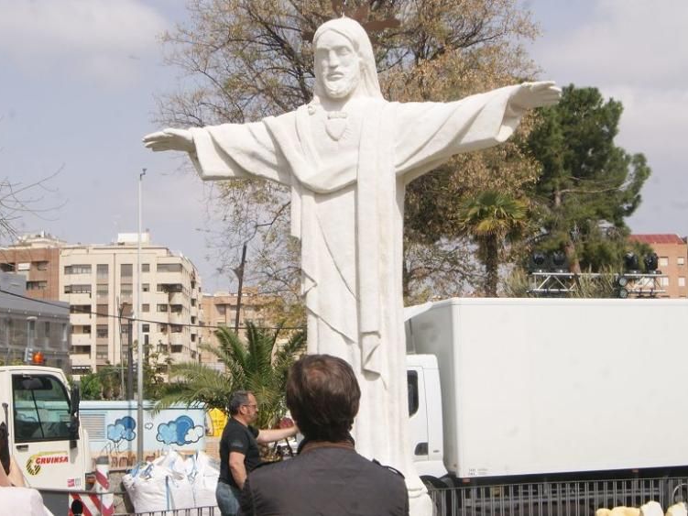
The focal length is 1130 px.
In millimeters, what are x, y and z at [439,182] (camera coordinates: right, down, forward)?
(2219, -1750, 26365)

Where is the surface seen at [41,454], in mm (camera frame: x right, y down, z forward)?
(-4175, 2708, 15659)

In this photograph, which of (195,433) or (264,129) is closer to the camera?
(264,129)

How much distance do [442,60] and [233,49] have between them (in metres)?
4.94

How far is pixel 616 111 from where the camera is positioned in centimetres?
3921

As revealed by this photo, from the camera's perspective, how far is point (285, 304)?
1018 inches

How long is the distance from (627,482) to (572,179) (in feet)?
71.2

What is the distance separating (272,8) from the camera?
25.7 meters

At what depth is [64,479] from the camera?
15822mm

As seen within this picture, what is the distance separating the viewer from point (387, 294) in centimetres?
770

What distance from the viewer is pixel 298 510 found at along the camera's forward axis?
3503 mm

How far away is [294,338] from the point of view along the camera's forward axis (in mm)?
17801

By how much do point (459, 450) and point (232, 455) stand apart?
7691mm

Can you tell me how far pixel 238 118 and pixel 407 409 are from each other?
18851mm

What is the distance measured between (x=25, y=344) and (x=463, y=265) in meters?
52.9

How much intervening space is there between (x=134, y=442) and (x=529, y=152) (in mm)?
14776

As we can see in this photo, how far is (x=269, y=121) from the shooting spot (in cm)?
810

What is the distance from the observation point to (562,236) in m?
34.4

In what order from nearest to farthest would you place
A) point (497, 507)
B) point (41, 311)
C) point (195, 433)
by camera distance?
point (497, 507)
point (195, 433)
point (41, 311)

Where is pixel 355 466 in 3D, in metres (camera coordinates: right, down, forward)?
(0.04, 0.67, 3.61)

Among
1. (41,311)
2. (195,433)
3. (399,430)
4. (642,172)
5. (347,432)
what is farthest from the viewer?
(41,311)

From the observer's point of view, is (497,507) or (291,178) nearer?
(291,178)
